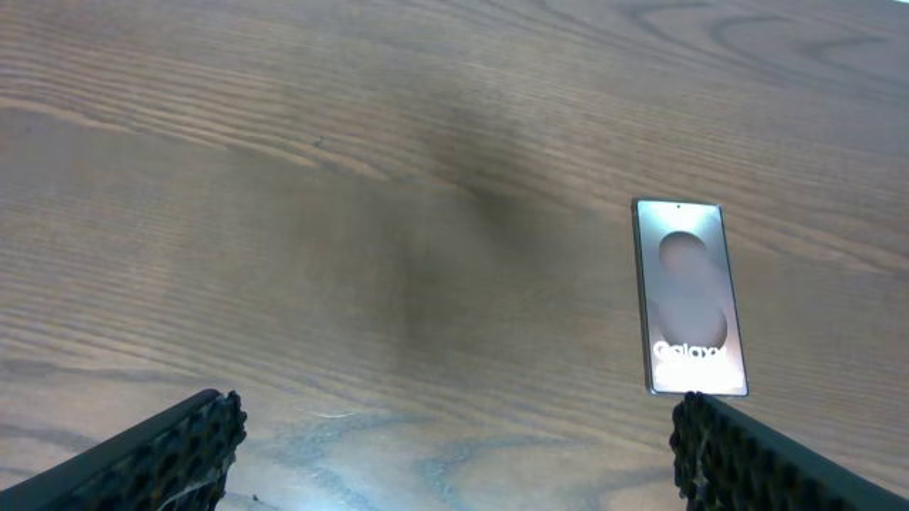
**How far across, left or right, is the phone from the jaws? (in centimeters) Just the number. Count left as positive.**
-18.9

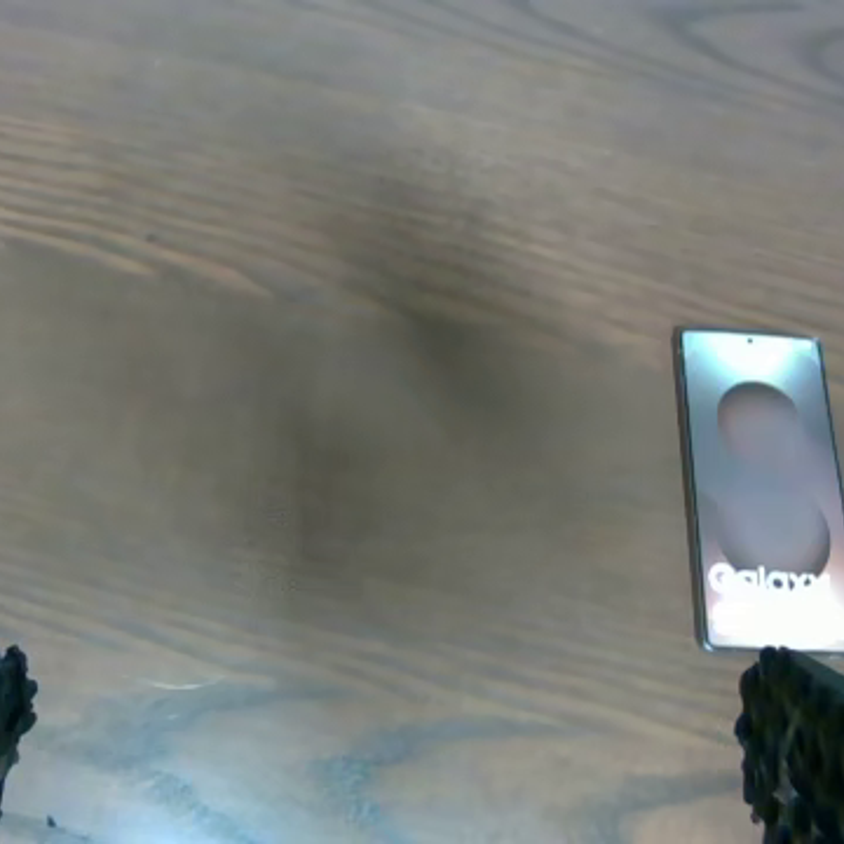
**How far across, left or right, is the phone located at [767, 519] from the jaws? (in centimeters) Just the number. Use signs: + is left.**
-18.9

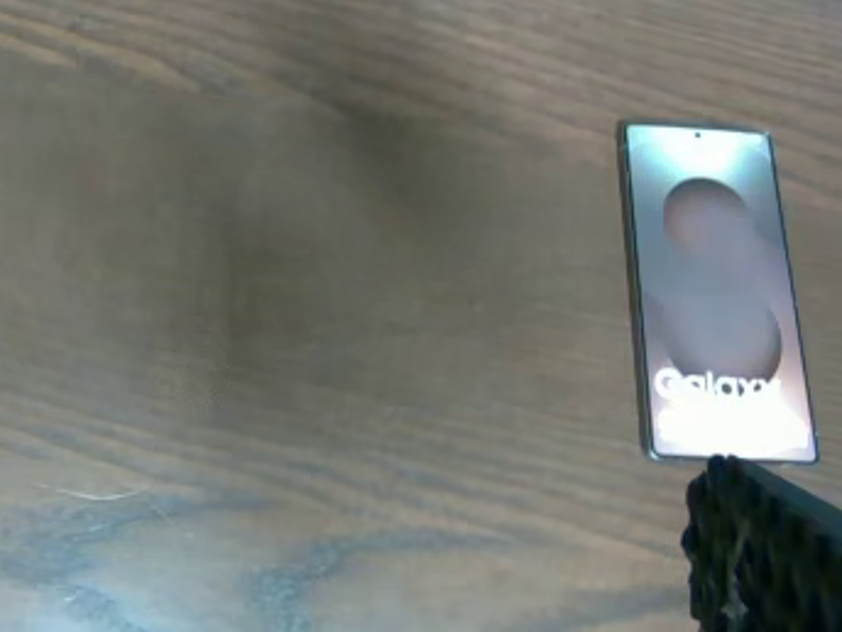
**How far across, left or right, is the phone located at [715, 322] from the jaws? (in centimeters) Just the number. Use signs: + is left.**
-18.9

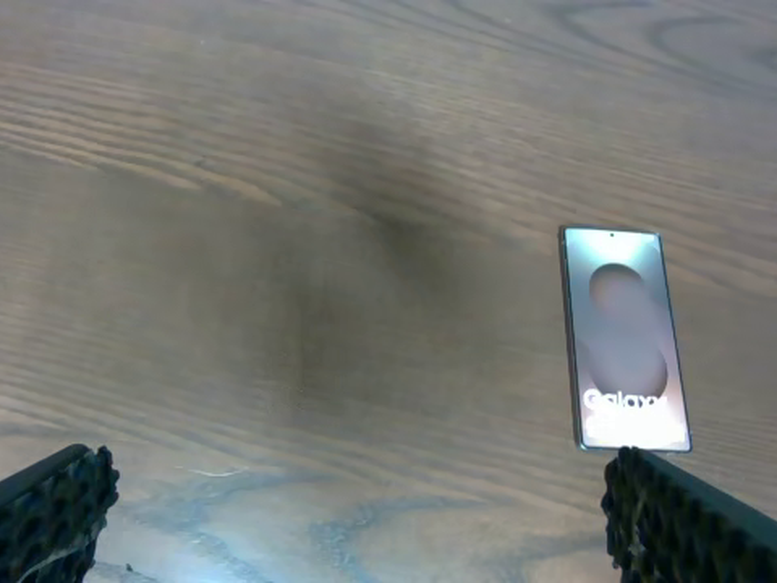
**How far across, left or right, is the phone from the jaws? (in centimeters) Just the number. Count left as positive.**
-18.9

